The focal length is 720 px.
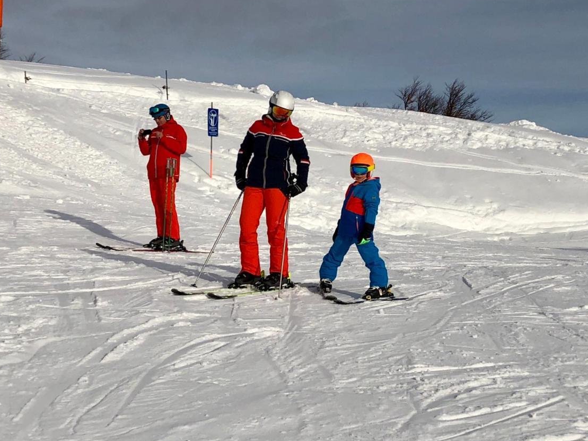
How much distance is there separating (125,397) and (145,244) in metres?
6.55

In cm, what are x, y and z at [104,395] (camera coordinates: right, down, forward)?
(-102, 94, 388)

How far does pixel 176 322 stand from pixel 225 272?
2.62 metres

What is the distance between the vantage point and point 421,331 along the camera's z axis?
218 inches

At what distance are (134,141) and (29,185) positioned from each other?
556 cm

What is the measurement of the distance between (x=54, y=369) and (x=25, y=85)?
21065mm

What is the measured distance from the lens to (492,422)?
11.8 ft

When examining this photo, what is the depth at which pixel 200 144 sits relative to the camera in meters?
20.9

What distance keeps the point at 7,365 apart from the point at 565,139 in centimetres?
2484

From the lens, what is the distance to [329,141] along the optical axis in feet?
76.6

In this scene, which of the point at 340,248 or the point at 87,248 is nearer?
the point at 340,248

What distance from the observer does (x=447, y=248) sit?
11999 mm

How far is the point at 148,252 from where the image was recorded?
9.42 meters

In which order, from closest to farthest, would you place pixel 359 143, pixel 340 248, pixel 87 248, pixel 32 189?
pixel 340 248, pixel 87 248, pixel 32 189, pixel 359 143

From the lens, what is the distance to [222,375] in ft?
14.1

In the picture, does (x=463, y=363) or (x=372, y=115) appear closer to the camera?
(x=463, y=363)

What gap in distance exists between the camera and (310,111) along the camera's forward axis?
26303mm

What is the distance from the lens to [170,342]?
16.4ft

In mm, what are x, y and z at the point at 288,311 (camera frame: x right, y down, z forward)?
(-50, 785, 6193)

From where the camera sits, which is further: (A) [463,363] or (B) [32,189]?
(B) [32,189]

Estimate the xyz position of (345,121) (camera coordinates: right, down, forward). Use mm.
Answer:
(1848, -3537, 25464)

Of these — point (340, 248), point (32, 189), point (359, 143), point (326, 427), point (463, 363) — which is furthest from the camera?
point (359, 143)

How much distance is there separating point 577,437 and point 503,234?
47.2 feet
